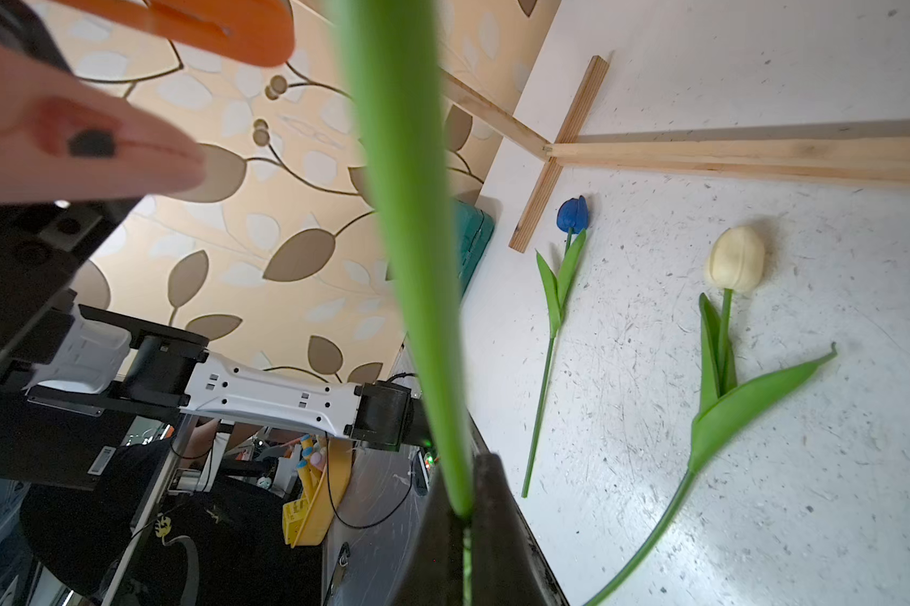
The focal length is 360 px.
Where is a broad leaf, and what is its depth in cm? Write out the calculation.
Pixel: (541, 264)
Opposite edges: (544, 260), (557, 330)
Apparent span = sqrt((557 - 544)**2 + (330 - 260)**2) = 71 px
True span ~ 8.1 cm
Depth = focal length * true span / apparent span = 360 * 8.1 / 71 = 41.1 cm
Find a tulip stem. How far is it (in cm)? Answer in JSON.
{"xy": [552, 335], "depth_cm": 41.9}
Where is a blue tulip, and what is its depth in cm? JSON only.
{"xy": [573, 214], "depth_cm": 42.2}
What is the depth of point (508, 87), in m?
0.77
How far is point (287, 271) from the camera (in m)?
0.73
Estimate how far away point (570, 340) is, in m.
0.40
